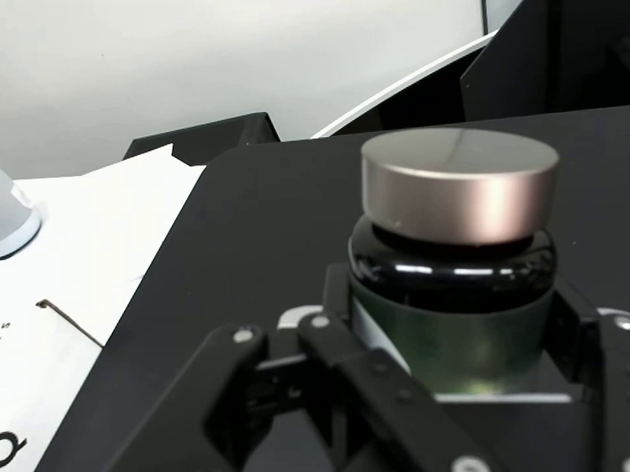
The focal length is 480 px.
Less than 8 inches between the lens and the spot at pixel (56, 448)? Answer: No.
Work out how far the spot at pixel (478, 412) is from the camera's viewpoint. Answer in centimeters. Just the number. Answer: 9.1
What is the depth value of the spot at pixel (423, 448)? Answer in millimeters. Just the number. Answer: 72
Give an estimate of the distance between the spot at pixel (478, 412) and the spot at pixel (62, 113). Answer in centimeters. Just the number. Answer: 169.3
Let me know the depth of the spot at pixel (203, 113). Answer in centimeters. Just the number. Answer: 147.8
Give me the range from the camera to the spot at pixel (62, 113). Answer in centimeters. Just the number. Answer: 153.2
